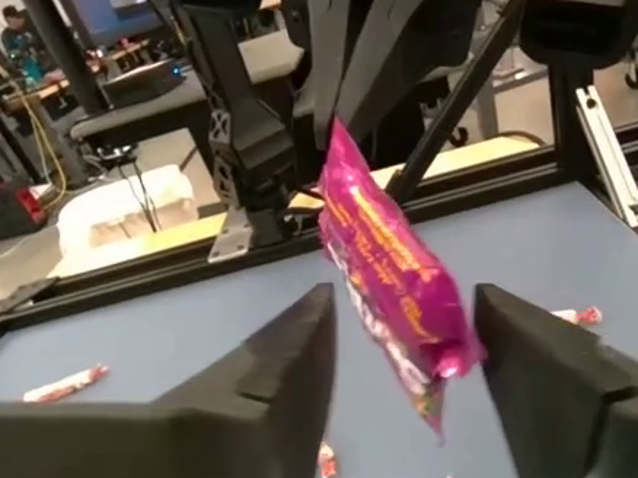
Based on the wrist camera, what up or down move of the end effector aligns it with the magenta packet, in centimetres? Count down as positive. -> -0.6
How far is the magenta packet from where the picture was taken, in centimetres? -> 10.3
